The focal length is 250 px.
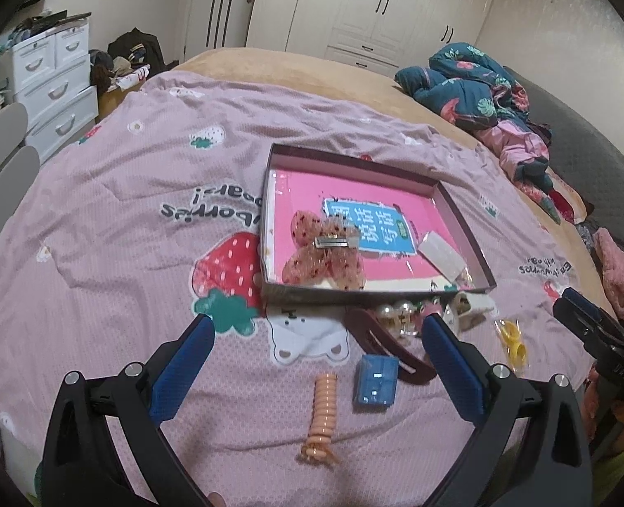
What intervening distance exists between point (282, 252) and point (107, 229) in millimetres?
213

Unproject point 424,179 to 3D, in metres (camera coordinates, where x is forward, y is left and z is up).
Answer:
(0.410, -0.202, 0.132)

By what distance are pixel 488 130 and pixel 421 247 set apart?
1.07 meters

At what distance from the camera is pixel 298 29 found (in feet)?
5.69

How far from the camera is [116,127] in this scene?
12.37 inches

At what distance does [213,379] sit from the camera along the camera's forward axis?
0.17m

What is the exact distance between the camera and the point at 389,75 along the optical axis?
84.96 inches

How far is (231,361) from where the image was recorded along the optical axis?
185 millimetres

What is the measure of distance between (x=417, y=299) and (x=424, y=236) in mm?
141

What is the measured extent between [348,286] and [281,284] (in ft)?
0.26

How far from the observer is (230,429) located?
5.94 inches

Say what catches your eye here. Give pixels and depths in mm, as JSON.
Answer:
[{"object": "dark brown hair clip", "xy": [382, 344], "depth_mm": 211}, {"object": "pink butterfly hair clip", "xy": [325, 253], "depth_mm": 257}, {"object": "pink strawberry bedspread", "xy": [130, 233], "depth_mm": 231}, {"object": "blue square box", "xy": [376, 381], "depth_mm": 182}, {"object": "small white packet", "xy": [440, 255], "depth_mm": 317}, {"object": "shallow pink-lined box", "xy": [349, 160], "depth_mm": 375}]

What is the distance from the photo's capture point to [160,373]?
6.6cm

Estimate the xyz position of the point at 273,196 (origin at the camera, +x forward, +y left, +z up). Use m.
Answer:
(0.324, 0.050, 0.074)

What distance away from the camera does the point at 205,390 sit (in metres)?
0.16

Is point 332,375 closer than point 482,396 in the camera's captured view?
No

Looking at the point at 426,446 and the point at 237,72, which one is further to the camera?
the point at 237,72

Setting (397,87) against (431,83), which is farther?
(397,87)
